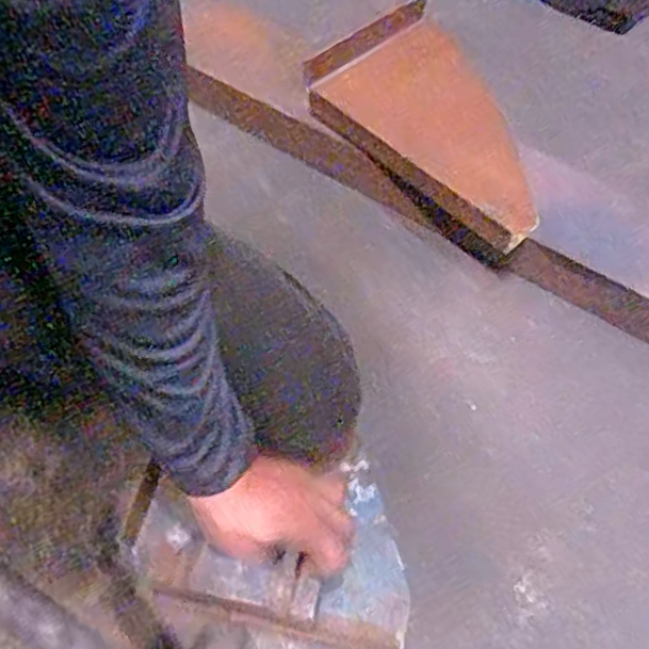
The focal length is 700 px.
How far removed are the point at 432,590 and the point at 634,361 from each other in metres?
0.325

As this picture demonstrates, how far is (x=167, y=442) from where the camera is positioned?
0.495 m

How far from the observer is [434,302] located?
0.762 metres

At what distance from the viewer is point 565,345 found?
0.742 meters

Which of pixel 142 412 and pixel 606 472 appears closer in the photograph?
pixel 142 412

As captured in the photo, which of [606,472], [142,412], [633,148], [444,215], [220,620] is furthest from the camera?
[633,148]

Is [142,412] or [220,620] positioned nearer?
[142,412]

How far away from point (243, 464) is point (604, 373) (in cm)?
40.6

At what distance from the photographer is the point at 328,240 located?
2.643 feet

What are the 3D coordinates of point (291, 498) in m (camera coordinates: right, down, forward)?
(-0.026, 0.137, 0.561)

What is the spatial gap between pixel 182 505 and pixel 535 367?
0.377 metres

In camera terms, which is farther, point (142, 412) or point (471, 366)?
point (471, 366)

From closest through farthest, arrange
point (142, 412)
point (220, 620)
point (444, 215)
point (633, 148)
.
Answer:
point (142, 412)
point (220, 620)
point (444, 215)
point (633, 148)

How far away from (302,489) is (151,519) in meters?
0.148

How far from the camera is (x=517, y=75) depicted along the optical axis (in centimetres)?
109.3

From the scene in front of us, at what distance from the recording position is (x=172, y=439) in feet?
1.619

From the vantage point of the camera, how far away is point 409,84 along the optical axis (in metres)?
0.816

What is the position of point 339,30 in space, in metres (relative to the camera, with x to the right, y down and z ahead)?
(0.023, -0.453, 1.057)

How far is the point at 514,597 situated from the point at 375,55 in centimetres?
60.4

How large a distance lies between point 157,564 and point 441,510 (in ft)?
0.832

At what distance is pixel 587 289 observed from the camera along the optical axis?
0.730m

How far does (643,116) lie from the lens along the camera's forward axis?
0.992 metres

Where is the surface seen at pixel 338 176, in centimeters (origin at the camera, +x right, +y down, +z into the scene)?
(1.7, -17.9, 83.2)
